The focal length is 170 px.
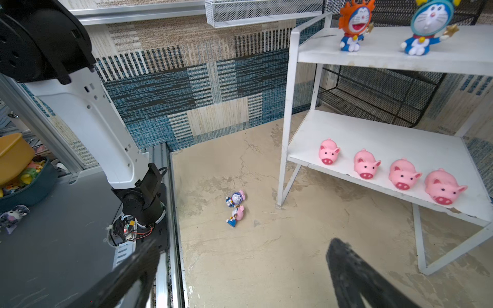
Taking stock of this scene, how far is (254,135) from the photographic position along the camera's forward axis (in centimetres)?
69.3

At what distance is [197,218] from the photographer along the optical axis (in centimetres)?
44.2

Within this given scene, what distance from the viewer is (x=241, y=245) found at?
15.19 inches

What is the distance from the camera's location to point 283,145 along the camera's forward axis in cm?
32.7

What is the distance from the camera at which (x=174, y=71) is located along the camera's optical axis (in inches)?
22.83

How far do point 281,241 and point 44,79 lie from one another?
0.45 metres

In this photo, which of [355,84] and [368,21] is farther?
[355,84]

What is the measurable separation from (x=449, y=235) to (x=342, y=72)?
1.868ft

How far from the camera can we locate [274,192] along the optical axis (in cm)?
47.9

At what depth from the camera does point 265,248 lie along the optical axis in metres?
0.38

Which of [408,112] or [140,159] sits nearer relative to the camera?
[140,159]

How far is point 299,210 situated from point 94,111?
0.44 m

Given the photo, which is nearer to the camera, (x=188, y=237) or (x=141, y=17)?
(x=188, y=237)

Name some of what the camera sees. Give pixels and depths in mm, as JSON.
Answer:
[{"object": "pink pigs", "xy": [402, 174], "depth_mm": 257}]

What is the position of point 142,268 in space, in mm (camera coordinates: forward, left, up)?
(79, 47, -50)

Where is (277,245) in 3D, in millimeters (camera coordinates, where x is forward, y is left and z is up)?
(379, -73, -192)

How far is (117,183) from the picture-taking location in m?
0.32

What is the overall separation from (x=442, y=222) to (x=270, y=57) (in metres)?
0.66
